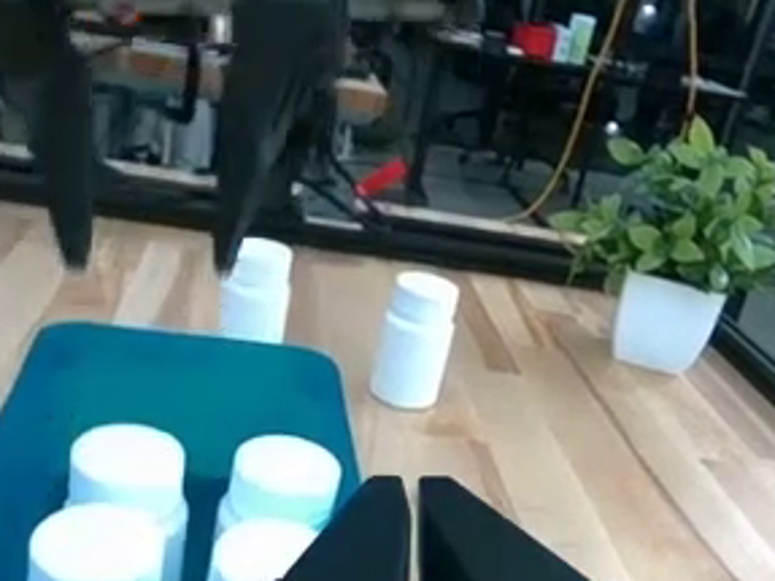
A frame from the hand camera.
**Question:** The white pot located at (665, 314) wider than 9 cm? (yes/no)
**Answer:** no

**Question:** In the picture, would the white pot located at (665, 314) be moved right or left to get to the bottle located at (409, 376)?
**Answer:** left

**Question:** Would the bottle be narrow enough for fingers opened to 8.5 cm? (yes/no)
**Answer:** yes

